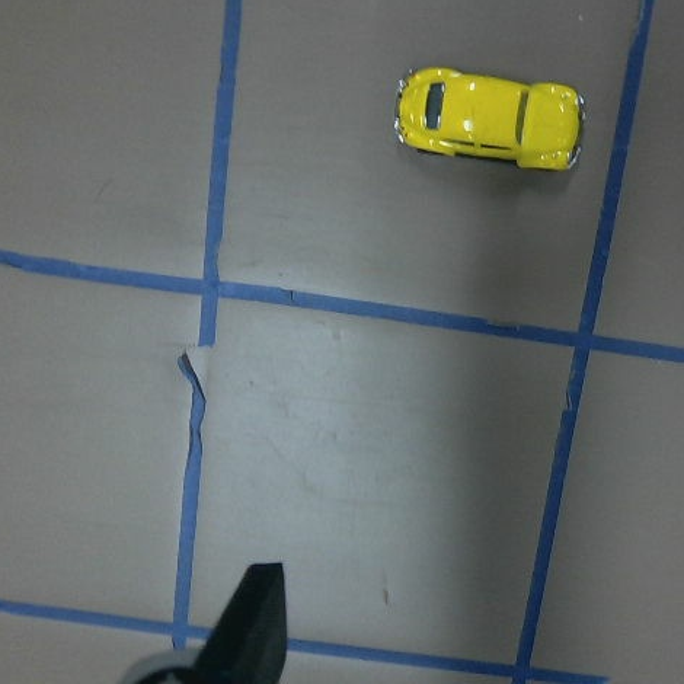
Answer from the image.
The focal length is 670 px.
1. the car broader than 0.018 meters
yes
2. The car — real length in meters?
approx. 0.109 meters
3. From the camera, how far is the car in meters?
approx. 0.380 meters
